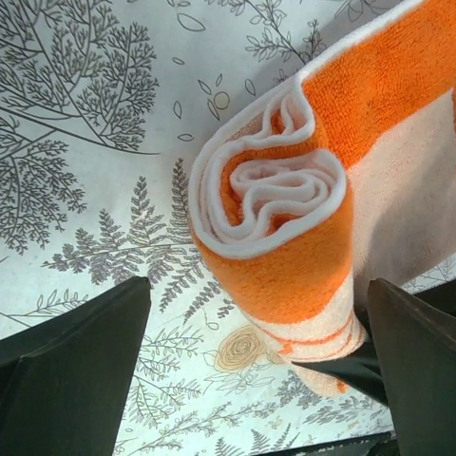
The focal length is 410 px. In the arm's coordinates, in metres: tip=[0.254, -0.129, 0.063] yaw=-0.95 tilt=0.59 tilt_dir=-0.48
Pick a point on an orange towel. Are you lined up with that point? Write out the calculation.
Orange towel: pixel (365, 170)
Where the gripper would land: (245, 270)
Gap right in the image ~ 0.087 m
Gap up in the image ~ 0.007 m
Image right, in the arm's axes = (cos(yaw), sin(yaw)) = (cos(-0.95), sin(-0.95)) = (0.582, -0.813)
Image up, in the arm's axes = (-sin(yaw), cos(yaw)) = (0.813, 0.582)
Move = gap right * image right + gap up * image up = 0.087 * (0.582, -0.813) + 0.007 * (0.813, 0.582) = (0.056, -0.067) m
Goal = tip + move = (0.254, -0.129) + (0.056, -0.067) = (0.310, -0.196) m
Length of the move = sqrt(0.056**2 + (-0.067)**2) = 0.087 m
Lined up (within 0.02 m)? 0.087 >= 0.02, so no
